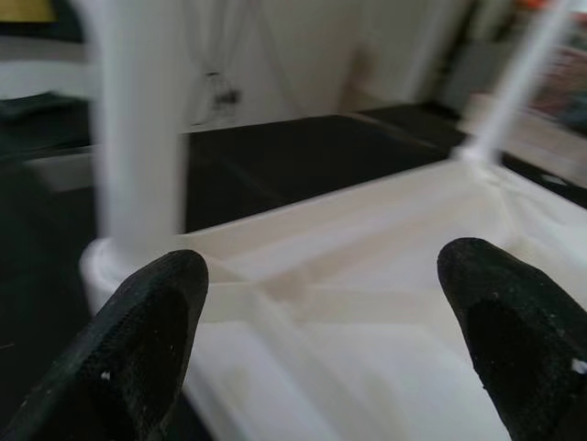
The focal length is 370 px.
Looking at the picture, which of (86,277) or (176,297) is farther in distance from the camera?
(86,277)

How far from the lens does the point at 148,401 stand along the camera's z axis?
2.67 inches

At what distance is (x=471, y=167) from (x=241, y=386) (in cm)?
35.5

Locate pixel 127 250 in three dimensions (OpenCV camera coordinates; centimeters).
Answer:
(-8.6, 1.8, 19.3)

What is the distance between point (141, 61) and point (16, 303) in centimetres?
15.7

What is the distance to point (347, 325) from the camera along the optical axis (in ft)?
0.693

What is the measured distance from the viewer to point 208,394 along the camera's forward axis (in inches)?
6.47

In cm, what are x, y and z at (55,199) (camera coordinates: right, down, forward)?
(-18.5, -1.3, 28.7)

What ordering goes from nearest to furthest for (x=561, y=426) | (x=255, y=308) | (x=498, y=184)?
(x=561, y=426)
(x=255, y=308)
(x=498, y=184)

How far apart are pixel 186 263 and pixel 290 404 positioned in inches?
4.42

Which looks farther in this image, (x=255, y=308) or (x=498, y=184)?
(x=498, y=184)

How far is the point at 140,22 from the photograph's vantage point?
0.439 feet

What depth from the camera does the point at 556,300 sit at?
0.218 feet

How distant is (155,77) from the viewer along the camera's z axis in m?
0.147

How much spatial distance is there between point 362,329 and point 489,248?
0.448ft

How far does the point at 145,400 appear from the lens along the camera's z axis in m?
0.067

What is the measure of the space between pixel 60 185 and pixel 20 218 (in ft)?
0.159

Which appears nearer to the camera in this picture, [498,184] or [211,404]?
[211,404]

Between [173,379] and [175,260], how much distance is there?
26mm

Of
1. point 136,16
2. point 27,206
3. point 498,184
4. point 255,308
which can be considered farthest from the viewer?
point 498,184

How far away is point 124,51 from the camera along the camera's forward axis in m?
0.139

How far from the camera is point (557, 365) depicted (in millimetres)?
60

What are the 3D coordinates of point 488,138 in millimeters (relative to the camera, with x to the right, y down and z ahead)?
(206, -83, 394)
